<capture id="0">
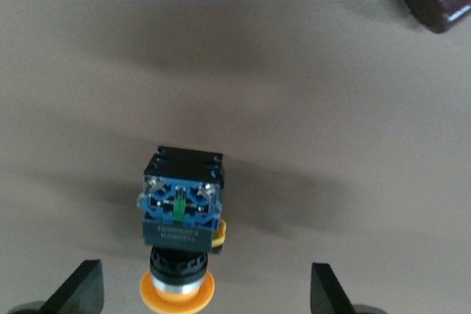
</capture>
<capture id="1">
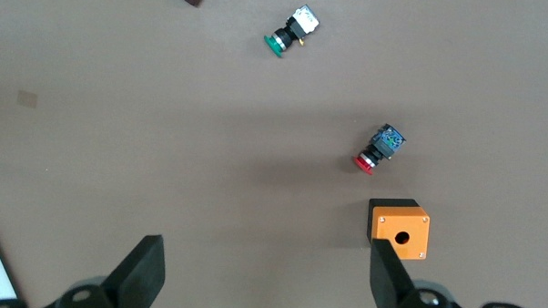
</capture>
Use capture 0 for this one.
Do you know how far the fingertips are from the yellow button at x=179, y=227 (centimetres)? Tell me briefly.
approx 2.5 centimeters
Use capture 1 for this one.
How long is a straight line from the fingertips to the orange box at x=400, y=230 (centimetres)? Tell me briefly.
roughly 41.2 centimeters
